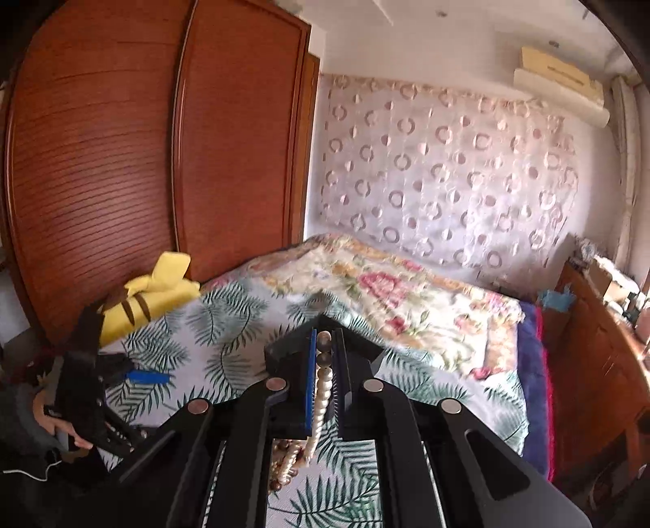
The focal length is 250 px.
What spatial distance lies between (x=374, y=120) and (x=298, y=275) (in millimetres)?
1604

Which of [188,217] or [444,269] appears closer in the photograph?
[188,217]

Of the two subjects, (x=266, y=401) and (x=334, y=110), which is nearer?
(x=266, y=401)

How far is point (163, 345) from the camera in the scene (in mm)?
381

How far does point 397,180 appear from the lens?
6.439 feet

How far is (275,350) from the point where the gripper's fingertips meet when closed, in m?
0.26

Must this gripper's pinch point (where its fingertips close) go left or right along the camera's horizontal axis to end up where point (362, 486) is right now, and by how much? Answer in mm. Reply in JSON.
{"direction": "right", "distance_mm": 44}

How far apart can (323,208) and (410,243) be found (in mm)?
915

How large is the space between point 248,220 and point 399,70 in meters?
1.83

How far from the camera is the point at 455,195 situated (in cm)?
174.5

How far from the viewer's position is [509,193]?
1.48 metres

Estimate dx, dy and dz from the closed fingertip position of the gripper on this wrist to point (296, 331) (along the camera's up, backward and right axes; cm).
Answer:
(-5.5, -25.9, -4.4)

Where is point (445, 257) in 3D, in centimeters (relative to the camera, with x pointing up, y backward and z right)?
(14.1, -197.6, 105.0)

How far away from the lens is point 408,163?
6.091ft

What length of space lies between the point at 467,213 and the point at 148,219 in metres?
2.10

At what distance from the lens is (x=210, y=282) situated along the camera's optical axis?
1026mm

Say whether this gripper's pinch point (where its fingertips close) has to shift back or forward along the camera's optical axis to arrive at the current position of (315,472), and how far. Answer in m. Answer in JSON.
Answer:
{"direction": "forward", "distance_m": 0.100}

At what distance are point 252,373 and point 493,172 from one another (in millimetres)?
2049

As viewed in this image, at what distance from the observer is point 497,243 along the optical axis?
1.67 meters

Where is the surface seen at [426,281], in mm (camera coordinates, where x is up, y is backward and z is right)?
(-40, -1309, 571)

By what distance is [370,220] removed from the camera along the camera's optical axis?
87.77 inches

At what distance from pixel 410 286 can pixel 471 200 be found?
107.1cm

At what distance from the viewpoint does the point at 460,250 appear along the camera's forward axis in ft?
6.17

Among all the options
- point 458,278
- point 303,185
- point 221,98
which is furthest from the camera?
point 303,185

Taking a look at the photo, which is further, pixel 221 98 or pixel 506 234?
pixel 506 234

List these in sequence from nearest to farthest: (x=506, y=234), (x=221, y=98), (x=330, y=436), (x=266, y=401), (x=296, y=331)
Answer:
(x=266, y=401), (x=330, y=436), (x=296, y=331), (x=221, y=98), (x=506, y=234)

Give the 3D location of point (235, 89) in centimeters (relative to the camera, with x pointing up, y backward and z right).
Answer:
(82.0, -83.7, -39.3)
